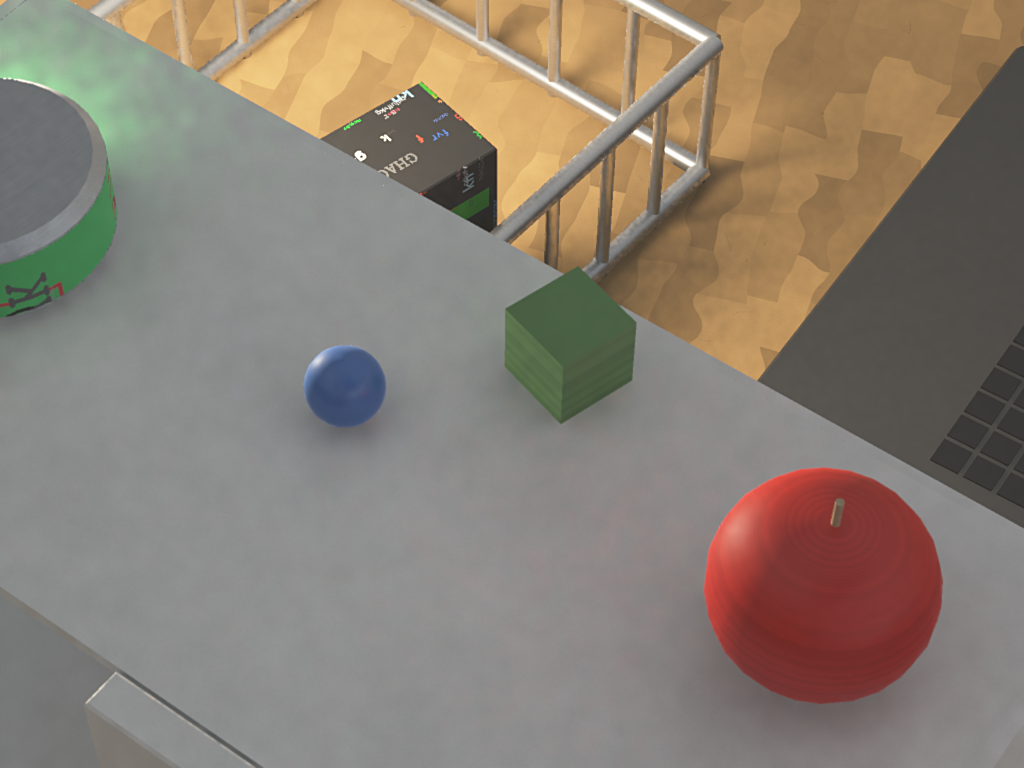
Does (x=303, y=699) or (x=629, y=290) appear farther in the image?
(x=629, y=290)

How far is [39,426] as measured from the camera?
0.727 meters

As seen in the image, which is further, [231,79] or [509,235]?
[231,79]

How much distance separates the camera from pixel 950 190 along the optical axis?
4.254 feet

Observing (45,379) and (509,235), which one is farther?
(509,235)

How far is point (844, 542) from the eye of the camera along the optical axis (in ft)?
2.059

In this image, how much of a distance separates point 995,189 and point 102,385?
2.294 ft

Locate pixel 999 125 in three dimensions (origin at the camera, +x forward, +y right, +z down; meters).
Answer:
(1.328, 0.281, -0.149)

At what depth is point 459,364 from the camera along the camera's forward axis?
744 millimetres

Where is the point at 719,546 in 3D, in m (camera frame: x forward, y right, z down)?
(0.647, 0.058, 0.046)

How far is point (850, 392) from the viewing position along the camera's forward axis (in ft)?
3.960

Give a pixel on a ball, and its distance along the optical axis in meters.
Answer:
(345,386), 0.708 meters

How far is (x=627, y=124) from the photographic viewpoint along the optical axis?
1.190 metres

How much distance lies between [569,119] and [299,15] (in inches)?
7.21

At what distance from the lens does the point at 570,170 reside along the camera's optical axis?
116.9cm

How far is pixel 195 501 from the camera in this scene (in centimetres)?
70.9

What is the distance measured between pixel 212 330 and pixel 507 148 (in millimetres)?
599

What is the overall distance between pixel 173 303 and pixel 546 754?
206mm
